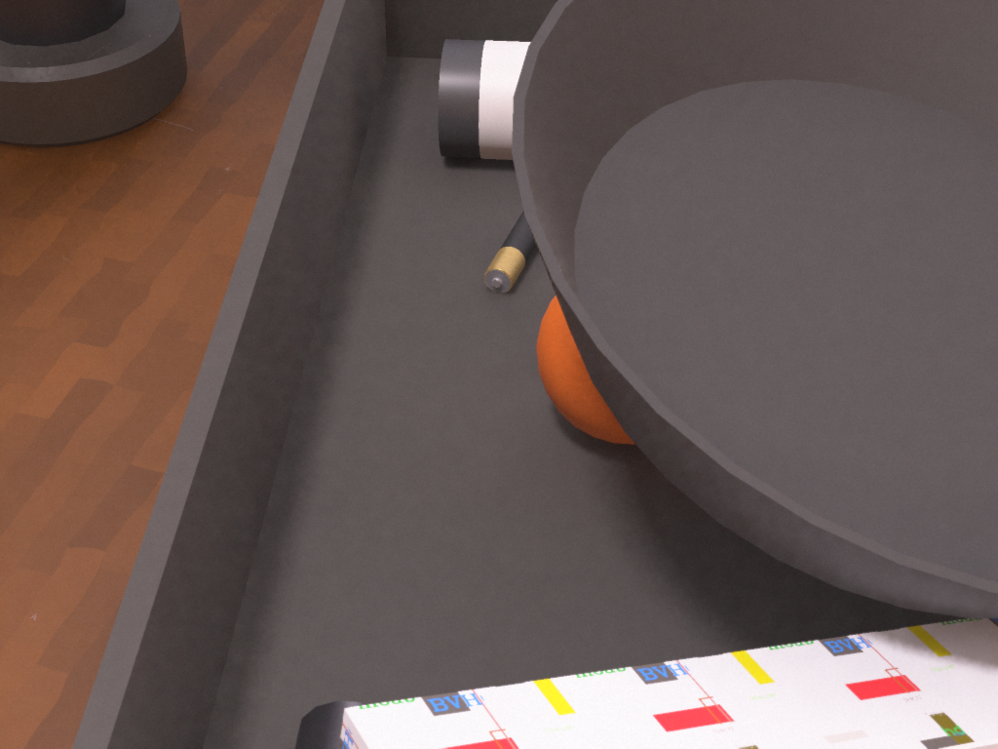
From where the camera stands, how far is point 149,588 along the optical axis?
0.418m

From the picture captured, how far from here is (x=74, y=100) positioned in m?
0.696

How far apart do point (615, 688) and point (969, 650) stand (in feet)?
0.313

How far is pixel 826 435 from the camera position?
1.546 ft

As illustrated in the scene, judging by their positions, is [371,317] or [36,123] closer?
[371,317]

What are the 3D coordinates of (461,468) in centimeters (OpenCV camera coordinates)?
(-1.1, 2.9, 55.9)

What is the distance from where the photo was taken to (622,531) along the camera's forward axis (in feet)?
1.763

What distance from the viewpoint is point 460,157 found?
2.294ft

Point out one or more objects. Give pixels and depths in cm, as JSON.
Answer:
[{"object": "battery", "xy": [511, 257], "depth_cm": 62.9}]

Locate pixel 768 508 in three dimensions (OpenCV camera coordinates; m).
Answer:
(0.060, 0.030, 0.409)

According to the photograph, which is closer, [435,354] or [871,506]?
[871,506]

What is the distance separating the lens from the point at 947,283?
20.41 inches

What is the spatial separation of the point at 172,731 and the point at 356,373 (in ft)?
0.594

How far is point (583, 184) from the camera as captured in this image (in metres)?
0.507

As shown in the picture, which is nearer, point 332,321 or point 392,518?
point 392,518

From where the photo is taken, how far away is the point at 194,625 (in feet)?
1.500

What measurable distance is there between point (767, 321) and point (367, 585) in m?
0.135

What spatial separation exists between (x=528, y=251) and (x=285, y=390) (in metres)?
0.116
